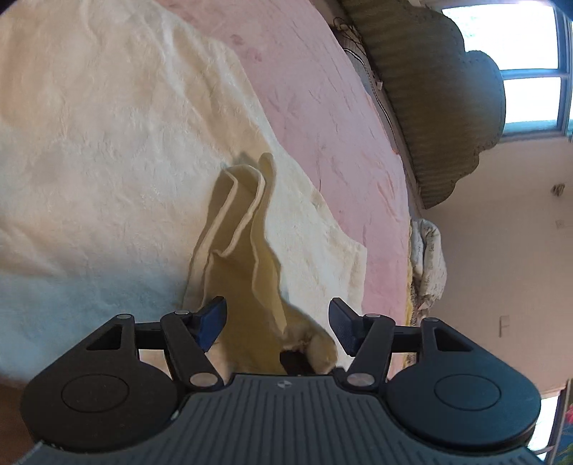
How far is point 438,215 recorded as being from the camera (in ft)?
7.141

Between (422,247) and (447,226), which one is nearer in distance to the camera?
(422,247)

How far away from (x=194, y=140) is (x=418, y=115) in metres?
1.678

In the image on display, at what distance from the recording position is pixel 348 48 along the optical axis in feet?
2.804

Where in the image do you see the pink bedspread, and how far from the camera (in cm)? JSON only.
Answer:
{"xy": [322, 118], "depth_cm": 35.1}

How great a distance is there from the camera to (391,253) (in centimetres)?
60.4

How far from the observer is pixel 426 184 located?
192.7cm

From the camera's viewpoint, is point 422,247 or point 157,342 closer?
point 157,342

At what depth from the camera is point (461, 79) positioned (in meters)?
1.060

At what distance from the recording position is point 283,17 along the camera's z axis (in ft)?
0.969

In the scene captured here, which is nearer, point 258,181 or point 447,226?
point 258,181

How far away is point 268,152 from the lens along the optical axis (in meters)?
0.204

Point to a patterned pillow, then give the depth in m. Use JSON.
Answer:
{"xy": [428, 258], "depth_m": 1.062}

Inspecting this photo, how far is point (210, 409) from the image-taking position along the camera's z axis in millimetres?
52

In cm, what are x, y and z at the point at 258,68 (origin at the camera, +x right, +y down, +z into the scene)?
(-2.7, -17.5, 23.5)

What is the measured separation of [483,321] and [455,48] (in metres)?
1.897

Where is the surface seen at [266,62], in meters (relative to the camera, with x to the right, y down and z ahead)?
(-0.021, -0.194, 0.248)

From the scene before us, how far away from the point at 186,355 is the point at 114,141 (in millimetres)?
100

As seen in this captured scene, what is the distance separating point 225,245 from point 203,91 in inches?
4.05

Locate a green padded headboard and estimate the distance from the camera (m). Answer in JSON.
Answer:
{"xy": [440, 107], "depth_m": 1.280}
